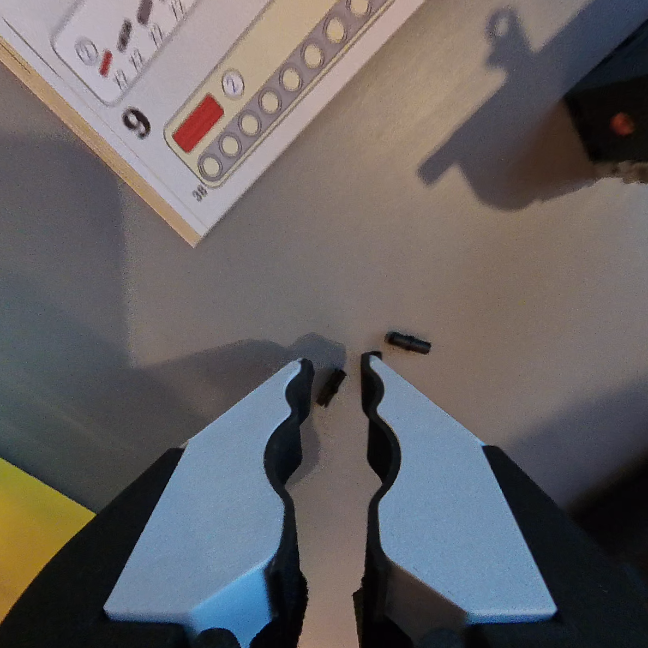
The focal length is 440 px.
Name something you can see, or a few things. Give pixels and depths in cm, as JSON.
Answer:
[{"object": "grey table", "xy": [496, 276], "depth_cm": 16.8}, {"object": "open instruction booklet", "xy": [212, 21], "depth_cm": 13.2}, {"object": "small black pin", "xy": [330, 385], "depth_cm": 17.0}]

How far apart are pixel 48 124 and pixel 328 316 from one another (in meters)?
0.10

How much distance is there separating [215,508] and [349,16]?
0.427 feet

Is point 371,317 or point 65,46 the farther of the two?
point 371,317

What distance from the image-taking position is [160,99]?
13.7 centimetres

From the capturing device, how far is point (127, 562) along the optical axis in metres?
0.07

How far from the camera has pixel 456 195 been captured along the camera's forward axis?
0.516 ft

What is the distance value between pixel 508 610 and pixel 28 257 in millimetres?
160

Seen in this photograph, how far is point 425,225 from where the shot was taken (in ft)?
0.52

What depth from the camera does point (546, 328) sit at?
0.18m

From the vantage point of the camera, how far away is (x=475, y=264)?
16.5 cm

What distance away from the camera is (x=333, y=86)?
140 mm

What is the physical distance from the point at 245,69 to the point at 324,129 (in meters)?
0.03

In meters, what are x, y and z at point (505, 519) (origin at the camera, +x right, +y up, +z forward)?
(0.033, -0.035, 0.072)

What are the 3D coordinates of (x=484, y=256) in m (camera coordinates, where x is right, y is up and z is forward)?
(0.059, 0.023, 0.165)

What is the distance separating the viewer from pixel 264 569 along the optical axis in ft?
0.21
